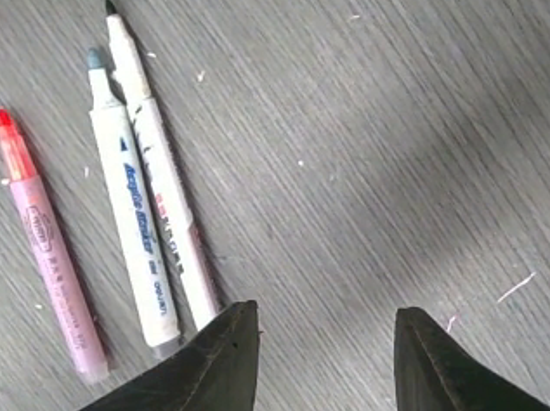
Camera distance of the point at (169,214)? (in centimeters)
24.0 cm
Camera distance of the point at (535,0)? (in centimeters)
20.8 cm
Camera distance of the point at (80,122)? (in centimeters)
25.1 cm
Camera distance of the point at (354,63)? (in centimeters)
22.5 cm
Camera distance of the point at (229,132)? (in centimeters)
23.9 cm
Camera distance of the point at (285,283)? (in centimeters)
24.6 cm
